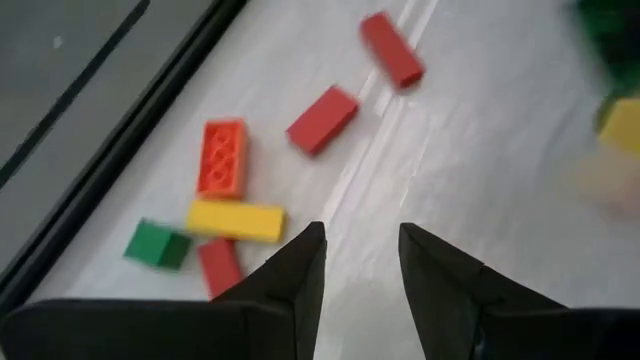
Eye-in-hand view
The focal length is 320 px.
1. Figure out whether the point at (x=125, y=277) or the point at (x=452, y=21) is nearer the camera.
point at (x=125, y=277)
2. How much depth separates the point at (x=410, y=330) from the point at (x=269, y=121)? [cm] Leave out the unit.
6.7
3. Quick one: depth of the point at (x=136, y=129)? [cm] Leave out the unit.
29.0
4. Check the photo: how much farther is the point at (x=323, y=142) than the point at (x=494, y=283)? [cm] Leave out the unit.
20.4
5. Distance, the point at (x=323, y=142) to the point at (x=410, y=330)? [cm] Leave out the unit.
15.6
